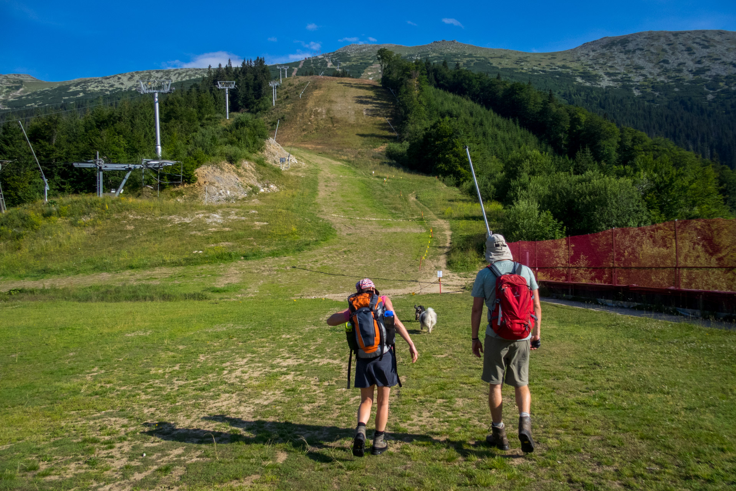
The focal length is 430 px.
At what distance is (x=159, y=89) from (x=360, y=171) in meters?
31.5

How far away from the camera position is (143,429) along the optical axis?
19.2ft

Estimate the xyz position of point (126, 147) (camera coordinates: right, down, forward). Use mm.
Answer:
(-37374, -15253, 66688)

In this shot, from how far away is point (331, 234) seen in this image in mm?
39125

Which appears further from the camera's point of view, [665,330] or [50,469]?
[665,330]

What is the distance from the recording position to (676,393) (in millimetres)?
5762

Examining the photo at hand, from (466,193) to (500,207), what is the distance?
1380 cm

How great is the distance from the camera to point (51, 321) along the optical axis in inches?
589

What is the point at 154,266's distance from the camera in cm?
3030

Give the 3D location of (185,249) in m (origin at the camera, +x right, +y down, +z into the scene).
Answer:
(-14.01, 0.34, 33.03)

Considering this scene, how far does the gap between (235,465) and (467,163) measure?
7039cm

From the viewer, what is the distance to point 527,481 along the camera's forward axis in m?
3.83

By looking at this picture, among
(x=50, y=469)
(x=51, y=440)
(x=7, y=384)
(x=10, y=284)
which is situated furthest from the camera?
(x=10, y=284)

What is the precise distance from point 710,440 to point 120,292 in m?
23.9

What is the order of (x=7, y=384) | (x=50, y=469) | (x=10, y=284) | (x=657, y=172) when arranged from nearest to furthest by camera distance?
(x=50, y=469) → (x=7, y=384) → (x=10, y=284) → (x=657, y=172)

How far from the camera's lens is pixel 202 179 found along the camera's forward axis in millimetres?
49125

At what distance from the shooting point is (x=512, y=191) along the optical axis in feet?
163

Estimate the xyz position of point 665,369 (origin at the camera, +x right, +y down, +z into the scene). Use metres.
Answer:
(4.83, 2.02, 6.98)

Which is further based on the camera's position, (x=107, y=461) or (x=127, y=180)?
(x=127, y=180)

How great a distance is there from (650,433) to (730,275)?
936cm

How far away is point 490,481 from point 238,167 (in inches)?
2130

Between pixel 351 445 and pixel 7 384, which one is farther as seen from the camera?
pixel 7 384

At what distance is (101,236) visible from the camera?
3675 centimetres
